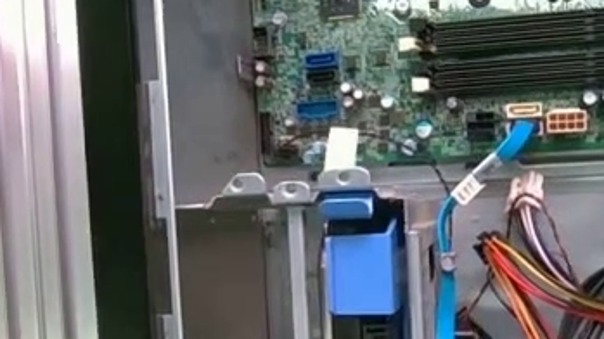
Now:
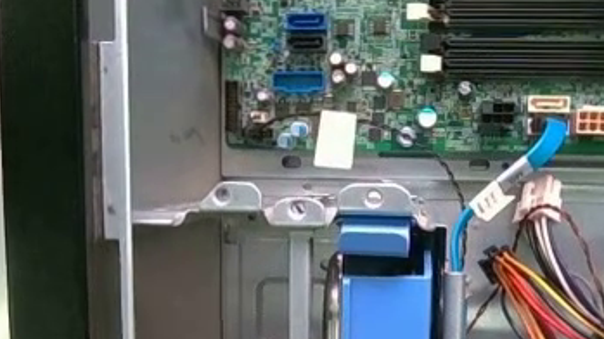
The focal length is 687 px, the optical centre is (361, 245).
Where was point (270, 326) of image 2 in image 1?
hidden
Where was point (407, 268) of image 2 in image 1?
[376, 229]
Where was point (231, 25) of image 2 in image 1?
[260, 67]
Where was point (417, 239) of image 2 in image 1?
[380, 207]
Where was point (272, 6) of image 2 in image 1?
[294, 49]
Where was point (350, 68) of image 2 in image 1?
[357, 94]
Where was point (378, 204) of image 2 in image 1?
[347, 182]
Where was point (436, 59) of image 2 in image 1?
[425, 81]
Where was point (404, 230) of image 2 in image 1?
[367, 200]
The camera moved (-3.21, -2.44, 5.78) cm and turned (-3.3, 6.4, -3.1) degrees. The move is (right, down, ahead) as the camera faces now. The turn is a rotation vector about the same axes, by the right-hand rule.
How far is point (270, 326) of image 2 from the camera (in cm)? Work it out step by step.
Match in image 1: hidden, so can't triangulate
Depth ≈ 33.2 cm
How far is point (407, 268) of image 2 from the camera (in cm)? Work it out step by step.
Match in image 1: (376, 229)
Lens distortion: small
Corrected for the turn = (376, 229) rotated by (3.3, -6.4, 3.1) degrees = (301, 188)
Shift in x = 301 − 407 = -106 px
Pixels from centre = 301 − 361 = -60 px
Depth = (focal length × move right − pixels from centre × move ahead) ÷ shift = (687 × (-3.21) − (-60) × 5.78) ÷ (-106) = (-2205.27 − (-346.8)) ÷ (-106) = -1858.47 ÷ (-106) = 17.5 cm
